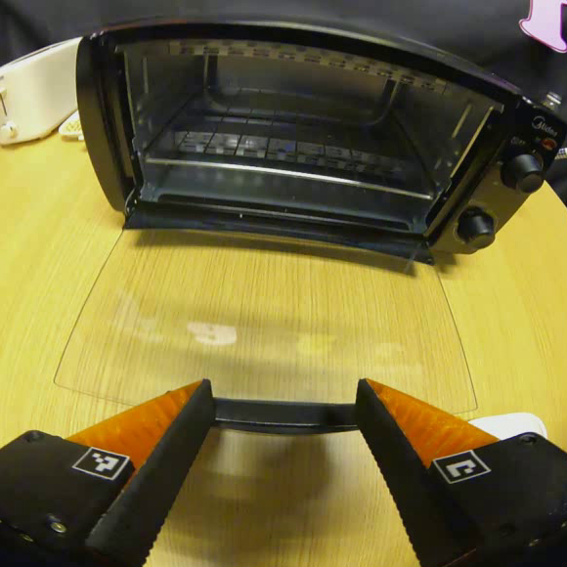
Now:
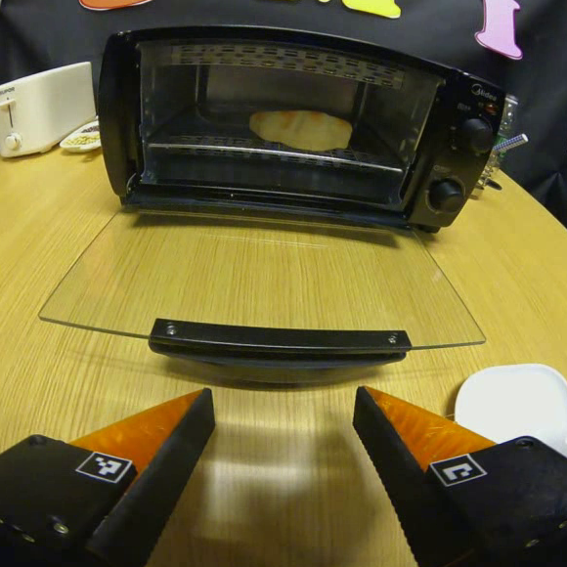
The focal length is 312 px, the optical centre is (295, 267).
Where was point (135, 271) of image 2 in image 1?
[141, 303]
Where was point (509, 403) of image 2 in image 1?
hidden
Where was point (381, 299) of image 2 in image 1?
[389, 340]
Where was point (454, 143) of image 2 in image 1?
[498, 178]
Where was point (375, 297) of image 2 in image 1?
[383, 338]
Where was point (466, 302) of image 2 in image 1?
[473, 343]
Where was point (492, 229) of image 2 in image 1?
[515, 247]
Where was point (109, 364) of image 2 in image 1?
[125, 406]
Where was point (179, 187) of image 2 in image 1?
[183, 204]
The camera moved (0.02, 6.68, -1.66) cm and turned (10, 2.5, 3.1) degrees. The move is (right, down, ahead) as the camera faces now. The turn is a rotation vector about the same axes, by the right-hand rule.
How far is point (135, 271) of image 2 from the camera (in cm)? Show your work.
In image 1: (141, 303)
Lens distortion: too large to triangulate
Depth by eye ≈ 20.6 cm
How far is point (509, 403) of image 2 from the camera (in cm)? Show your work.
In image 1: hidden, so can't triangulate
Depth by eye ≈ 15.2 cm
